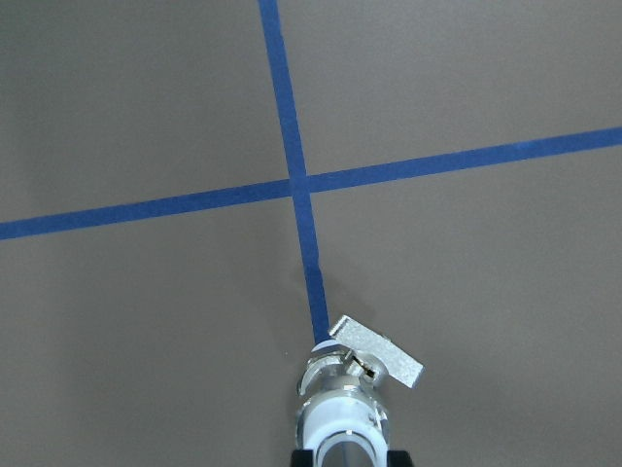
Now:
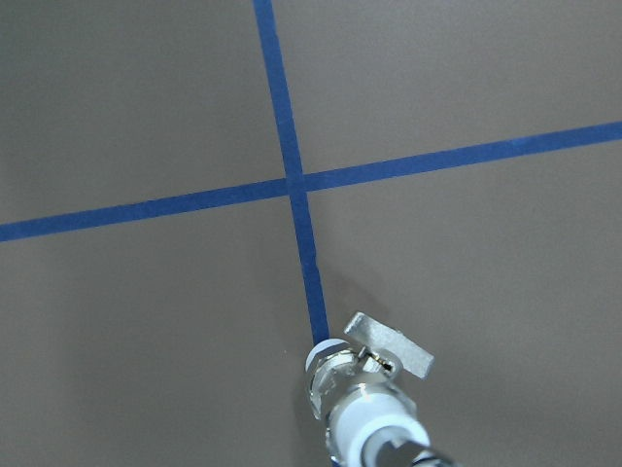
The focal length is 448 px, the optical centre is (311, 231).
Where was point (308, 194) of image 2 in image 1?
[311, 195]
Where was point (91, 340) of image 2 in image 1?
[92, 339]
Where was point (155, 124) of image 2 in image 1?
[158, 123]
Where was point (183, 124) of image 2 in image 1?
[186, 123]
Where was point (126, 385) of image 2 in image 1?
[126, 385]
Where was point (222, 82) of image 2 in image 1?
[226, 81]
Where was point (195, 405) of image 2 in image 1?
[195, 405]
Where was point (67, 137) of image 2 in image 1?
[69, 135]
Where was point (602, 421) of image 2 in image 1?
[602, 426]
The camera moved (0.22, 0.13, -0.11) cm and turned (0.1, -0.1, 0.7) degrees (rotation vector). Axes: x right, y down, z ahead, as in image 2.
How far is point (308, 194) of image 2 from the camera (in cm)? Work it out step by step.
Match in image 1: (311, 195)
Lens distortion: small
With the camera's turn undone = (311, 195) rotated by (-0.1, 0.1, -0.7) degrees = (311, 196)
Parallax in x = 311 - 308 = 3 px, too small to triangulate
Depth ~ 25.7 cm
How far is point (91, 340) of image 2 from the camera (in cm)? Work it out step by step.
Match in image 1: (92, 339)
Lens distortion: small
With the camera's turn undone = (92, 339) rotated by (-0.1, 0.1, -0.7) degrees = (94, 342)
Parallax in x = 94 - 91 = 3 px, too small to triangulate
Depth ~ 27.0 cm
